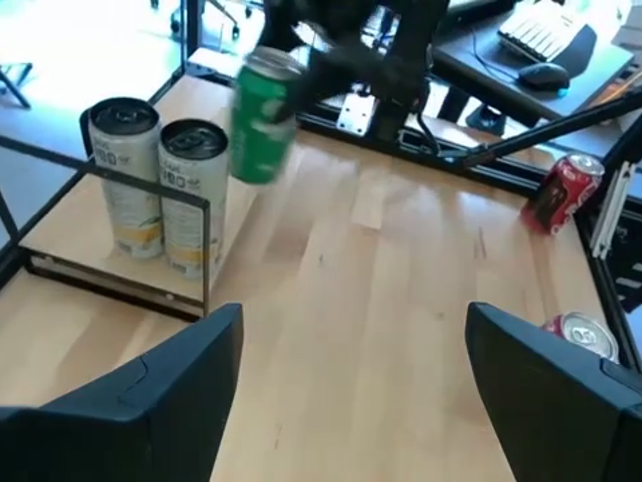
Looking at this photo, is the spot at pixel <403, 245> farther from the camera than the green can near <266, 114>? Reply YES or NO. YES
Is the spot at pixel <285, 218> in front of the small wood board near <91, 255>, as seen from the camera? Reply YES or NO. NO
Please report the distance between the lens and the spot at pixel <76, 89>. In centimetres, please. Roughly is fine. 216 cm
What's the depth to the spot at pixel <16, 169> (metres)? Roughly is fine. 1.68 m
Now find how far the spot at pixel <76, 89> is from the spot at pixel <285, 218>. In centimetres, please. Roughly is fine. 210 cm
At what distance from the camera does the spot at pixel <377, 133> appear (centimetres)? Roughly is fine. 75 cm
